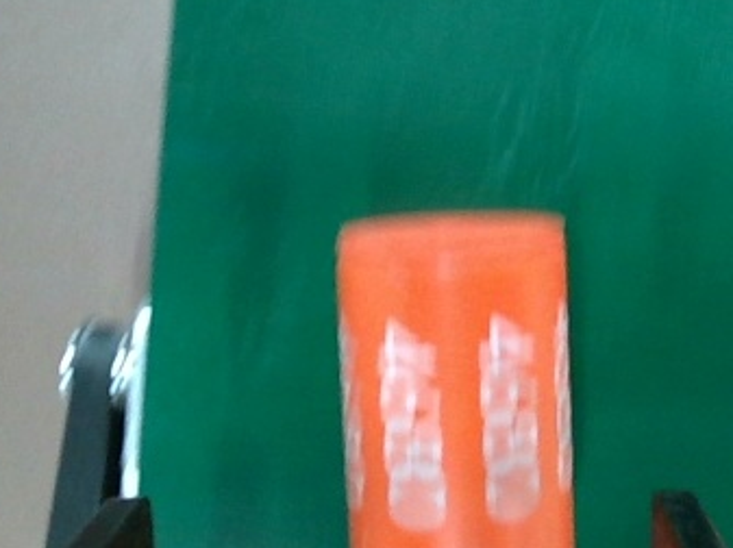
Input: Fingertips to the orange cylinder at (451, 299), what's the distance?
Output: The gap from the gripper tips to the orange cylinder at (451, 299) is around 46 millimeters.
